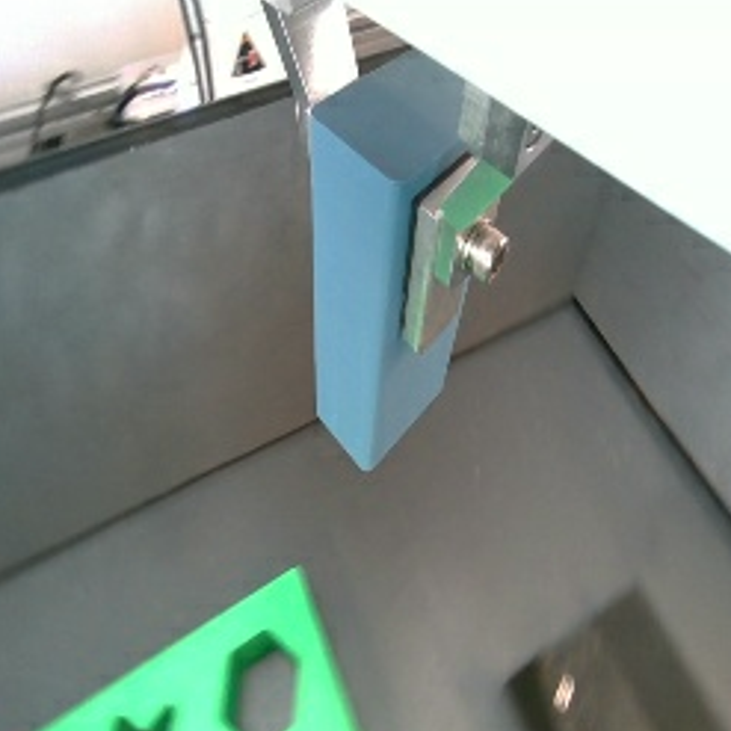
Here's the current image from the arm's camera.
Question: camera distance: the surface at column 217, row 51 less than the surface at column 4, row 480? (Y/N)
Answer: N

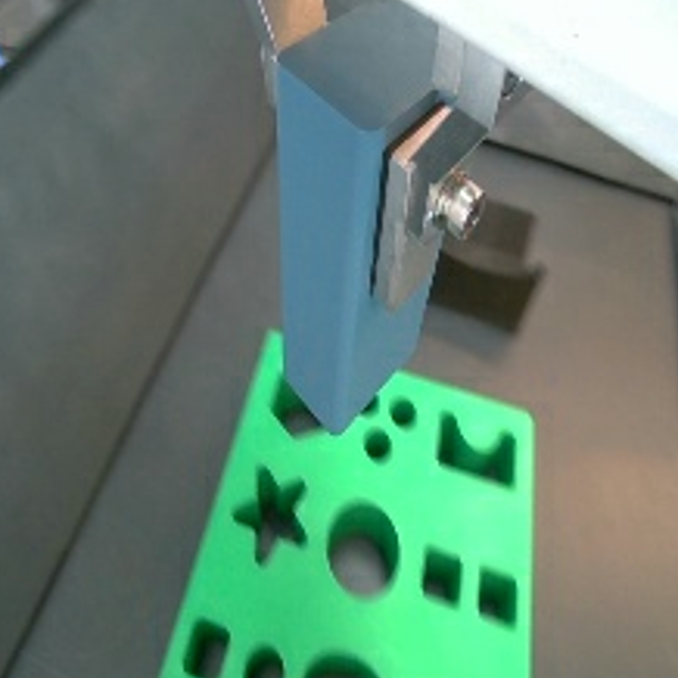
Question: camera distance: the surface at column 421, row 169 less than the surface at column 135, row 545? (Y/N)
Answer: Y

